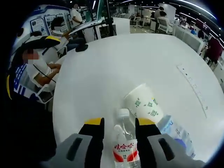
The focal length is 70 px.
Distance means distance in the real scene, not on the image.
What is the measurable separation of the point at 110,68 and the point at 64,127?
28.1 cm

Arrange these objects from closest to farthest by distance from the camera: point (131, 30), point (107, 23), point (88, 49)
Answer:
point (88, 49) < point (107, 23) < point (131, 30)

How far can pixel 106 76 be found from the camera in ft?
0.876

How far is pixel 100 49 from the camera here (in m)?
0.384

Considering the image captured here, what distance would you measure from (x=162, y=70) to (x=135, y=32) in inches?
118.70

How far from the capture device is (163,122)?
0.142m

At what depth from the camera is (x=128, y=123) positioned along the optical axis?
0.174 meters

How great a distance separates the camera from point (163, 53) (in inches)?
13.32

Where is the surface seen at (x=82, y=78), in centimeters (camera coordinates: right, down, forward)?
(-14.1, -2.8, 27.2)

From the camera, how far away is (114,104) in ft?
0.678

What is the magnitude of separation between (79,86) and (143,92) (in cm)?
22.5

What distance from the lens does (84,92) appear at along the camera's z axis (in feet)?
0.771

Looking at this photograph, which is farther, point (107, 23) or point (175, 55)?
point (107, 23)

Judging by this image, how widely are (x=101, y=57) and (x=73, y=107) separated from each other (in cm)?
26.0

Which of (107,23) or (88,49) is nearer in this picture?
(88,49)

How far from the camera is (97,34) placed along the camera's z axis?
136.7 cm

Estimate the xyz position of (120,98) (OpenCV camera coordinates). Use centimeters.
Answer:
(0.8, 3.7, 21.6)
